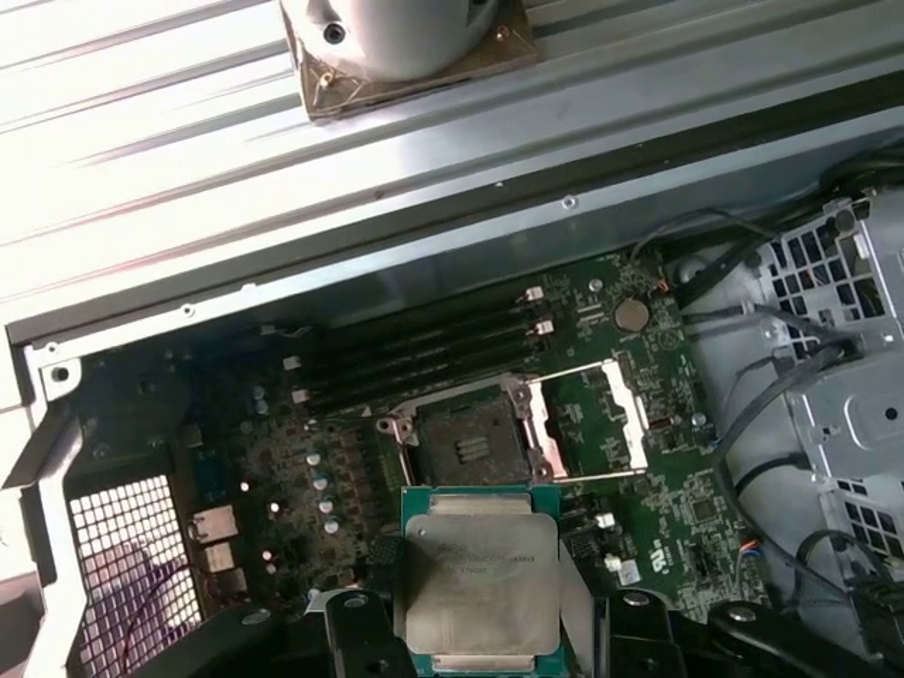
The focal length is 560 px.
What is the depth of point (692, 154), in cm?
19.4
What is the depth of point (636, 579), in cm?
32.7
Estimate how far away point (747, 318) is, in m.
0.351
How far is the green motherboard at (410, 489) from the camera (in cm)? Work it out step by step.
Physical span ≈ 28.3 cm
Edge pixels: (239, 526), (711, 425)
Span in pixels = √((711 - 239)² + (526 - 425)²) = 483 px
Distance from the camera = focal length × physical span / span in pixels = 560 × 28.3 / 483 = 32.8 cm
